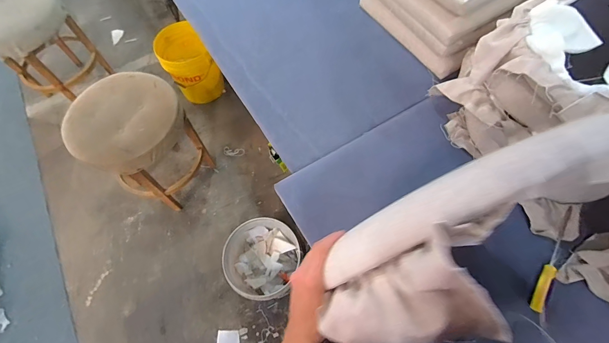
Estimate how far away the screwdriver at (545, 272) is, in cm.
74.0
